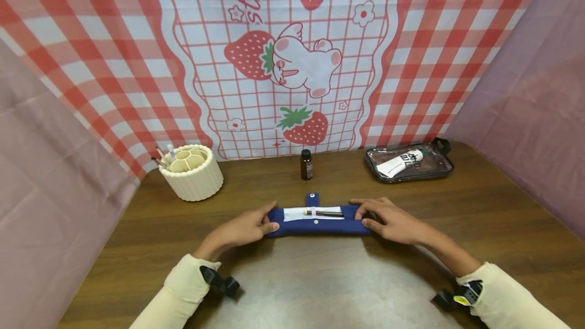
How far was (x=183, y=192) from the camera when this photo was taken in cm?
53.5

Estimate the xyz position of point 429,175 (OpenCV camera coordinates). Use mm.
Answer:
(361, 31, 577)

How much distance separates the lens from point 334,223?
0.484 m

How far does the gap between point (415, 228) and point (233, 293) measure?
0.348 metres

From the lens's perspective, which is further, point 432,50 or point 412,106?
point 412,106

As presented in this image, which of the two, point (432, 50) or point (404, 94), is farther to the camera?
point (404, 94)

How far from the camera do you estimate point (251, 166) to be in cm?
66.8

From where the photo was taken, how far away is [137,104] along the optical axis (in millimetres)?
512

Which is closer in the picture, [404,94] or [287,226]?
[287,226]

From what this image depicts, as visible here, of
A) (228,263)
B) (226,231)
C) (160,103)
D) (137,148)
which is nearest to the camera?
(226,231)

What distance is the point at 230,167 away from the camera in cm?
66.6

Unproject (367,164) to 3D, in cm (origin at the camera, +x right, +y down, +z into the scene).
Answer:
(21.6, 0.0, 63.1)

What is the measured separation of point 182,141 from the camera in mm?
613

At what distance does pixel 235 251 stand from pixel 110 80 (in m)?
0.479

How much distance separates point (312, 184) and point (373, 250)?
233mm

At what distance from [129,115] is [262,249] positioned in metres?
0.471

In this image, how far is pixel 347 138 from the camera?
0.691m

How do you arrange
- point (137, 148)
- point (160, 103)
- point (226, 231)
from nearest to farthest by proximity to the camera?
point (226, 231) < point (160, 103) < point (137, 148)

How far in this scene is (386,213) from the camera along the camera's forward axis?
428mm

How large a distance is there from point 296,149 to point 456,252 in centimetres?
46.2

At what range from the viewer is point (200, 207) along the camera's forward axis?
55.3cm

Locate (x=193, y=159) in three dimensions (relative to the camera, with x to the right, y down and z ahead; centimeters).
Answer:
(-23.3, -1.2, 51.8)

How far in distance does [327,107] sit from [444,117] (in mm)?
379
